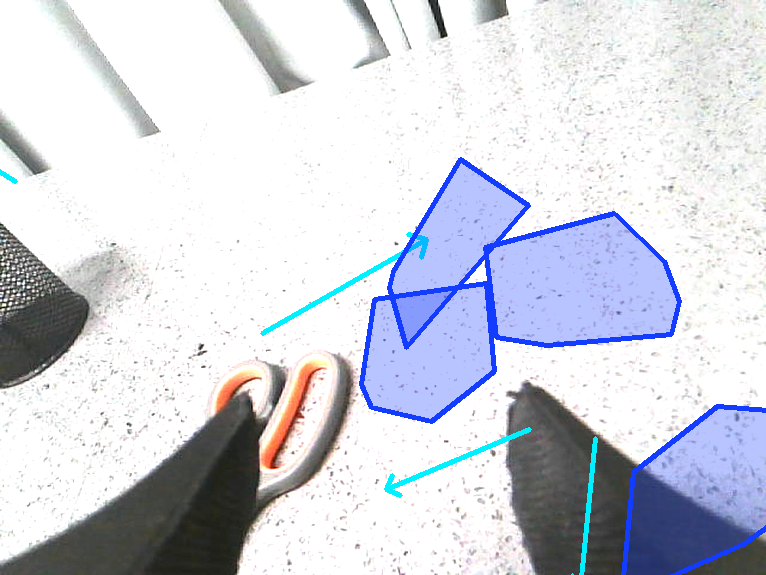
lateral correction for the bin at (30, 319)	left
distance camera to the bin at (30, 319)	15.5 in
